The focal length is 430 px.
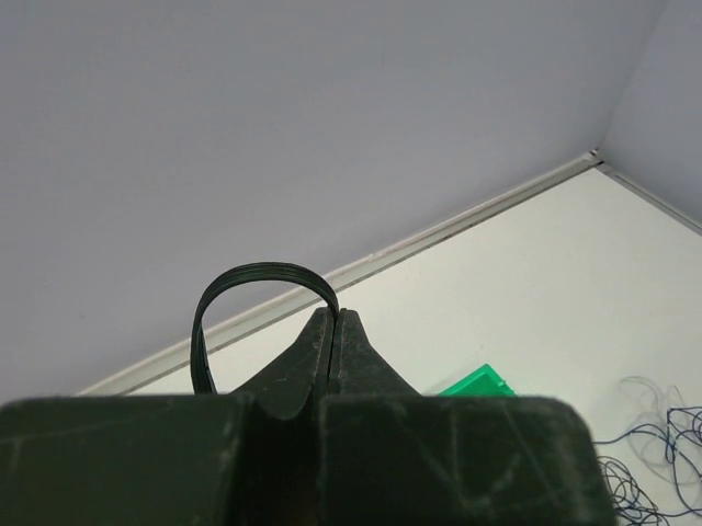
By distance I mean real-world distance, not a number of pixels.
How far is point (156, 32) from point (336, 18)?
173mm

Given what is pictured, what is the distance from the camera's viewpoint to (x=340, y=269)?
72.0 centimetres

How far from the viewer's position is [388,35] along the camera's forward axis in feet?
1.551

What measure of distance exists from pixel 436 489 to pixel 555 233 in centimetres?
79.5

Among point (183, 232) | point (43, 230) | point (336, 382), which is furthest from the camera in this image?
point (183, 232)

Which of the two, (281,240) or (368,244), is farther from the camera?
(368,244)

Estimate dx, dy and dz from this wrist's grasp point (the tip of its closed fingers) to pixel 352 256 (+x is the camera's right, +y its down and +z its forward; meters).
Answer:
(0.003, -0.037, 0.571)

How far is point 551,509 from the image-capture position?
0.093 feet

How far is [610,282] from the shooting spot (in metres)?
0.671

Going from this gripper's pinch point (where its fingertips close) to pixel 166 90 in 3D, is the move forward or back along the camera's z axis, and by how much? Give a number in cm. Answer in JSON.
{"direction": "forward", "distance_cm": 24.5}

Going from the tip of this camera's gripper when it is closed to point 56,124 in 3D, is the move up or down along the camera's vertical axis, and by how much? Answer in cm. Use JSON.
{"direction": "up", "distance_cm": 14.2}

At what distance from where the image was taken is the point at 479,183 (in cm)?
76.3

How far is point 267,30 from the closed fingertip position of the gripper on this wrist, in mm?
360

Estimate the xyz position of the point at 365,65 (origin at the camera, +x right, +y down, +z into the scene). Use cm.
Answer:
(1.3, -23.2, 48.5)

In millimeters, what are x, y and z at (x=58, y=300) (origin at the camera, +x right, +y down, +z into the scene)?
(-342, 37, 492)

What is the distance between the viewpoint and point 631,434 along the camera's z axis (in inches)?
20.62

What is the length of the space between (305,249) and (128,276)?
242mm

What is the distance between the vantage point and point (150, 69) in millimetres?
377

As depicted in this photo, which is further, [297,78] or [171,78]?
[297,78]

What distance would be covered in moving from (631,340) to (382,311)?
357 millimetres

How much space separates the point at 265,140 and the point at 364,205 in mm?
206

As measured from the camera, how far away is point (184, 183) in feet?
1.544

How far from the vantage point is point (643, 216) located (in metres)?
0.758

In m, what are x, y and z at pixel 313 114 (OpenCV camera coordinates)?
(-0.047, -0.178, 0.494)

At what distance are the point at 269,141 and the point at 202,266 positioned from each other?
0.193 meters

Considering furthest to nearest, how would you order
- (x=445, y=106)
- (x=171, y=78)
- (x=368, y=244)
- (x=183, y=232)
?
1. (x=368, y=244)
2. (x=445, y=106)
3. (x=183, y=232)
4. (x=171, y=78)

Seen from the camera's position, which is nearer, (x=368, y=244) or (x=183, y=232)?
(x=183, y=232)
